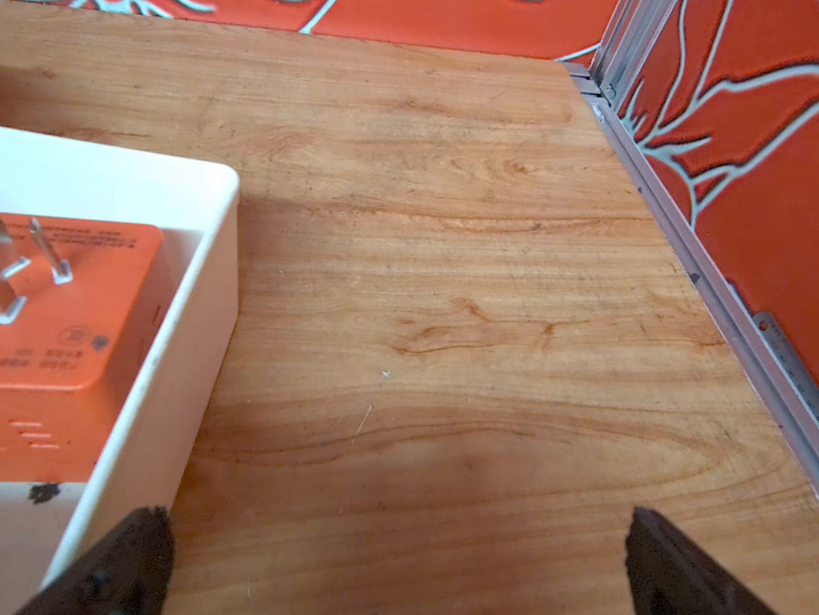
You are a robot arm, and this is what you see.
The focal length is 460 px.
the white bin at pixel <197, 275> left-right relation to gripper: Left
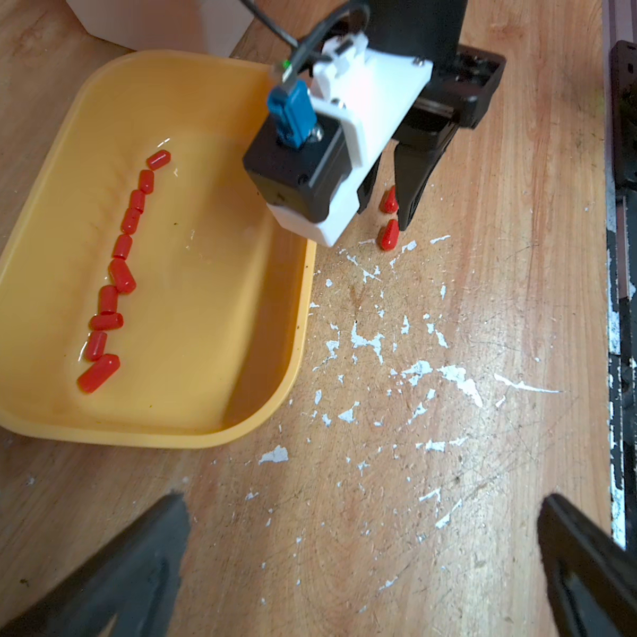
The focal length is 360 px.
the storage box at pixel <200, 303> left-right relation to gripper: Left
